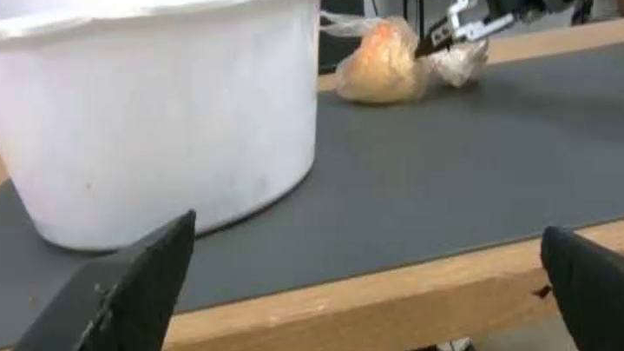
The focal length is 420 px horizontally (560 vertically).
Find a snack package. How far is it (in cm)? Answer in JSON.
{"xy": [382, 73], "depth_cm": 41.7}
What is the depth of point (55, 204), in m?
0.224
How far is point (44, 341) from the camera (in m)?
0.076
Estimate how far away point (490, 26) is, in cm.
39.5
